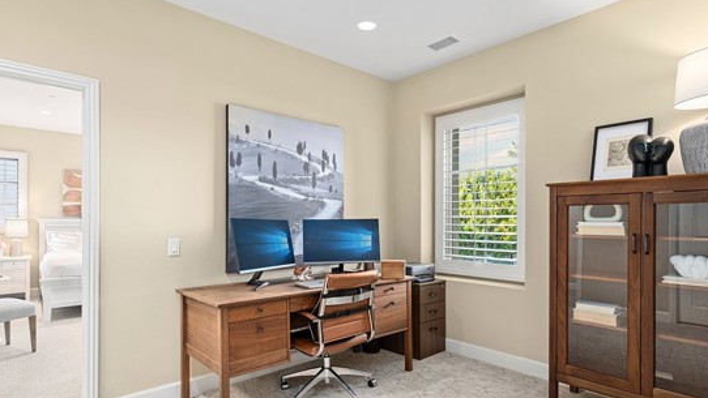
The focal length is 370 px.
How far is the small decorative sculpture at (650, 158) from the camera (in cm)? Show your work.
Edges: (627, 149), (674, 149)
True size ≈ 27.9 cm
Size in pixels = 674 - 627 = 47 px
Distance = focal length * true size / size in pixels = 370 * 27.9 / 47 = 219.6 cm
